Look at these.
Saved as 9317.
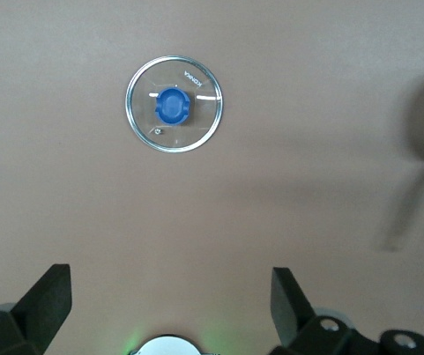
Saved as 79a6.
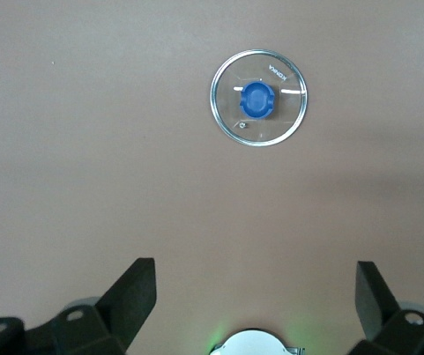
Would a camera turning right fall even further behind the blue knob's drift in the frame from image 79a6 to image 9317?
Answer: Yes
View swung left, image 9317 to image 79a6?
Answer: Yes
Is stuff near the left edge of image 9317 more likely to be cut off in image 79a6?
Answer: No
